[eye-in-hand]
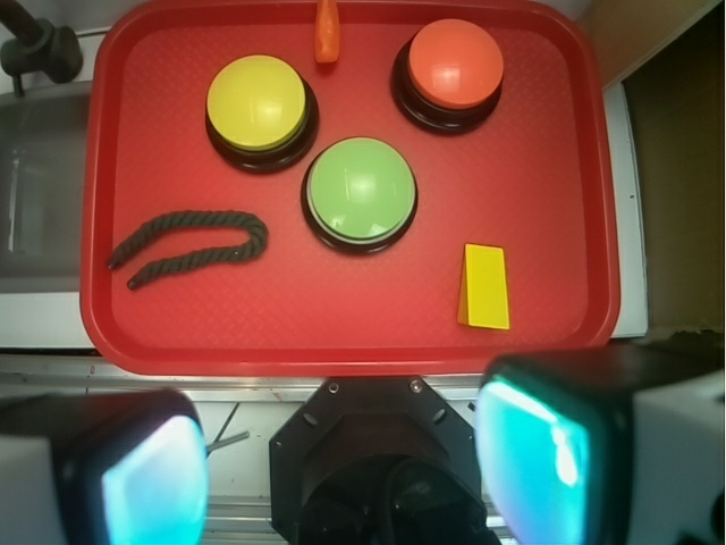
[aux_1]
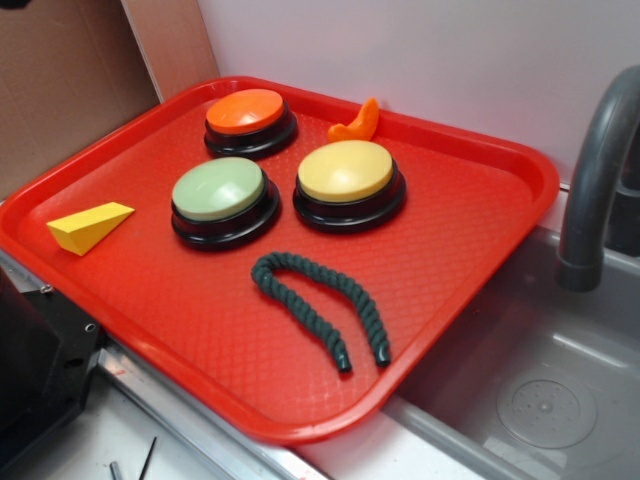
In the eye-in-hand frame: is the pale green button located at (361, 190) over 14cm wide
no

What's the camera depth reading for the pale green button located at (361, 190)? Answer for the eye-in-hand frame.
26.0cm

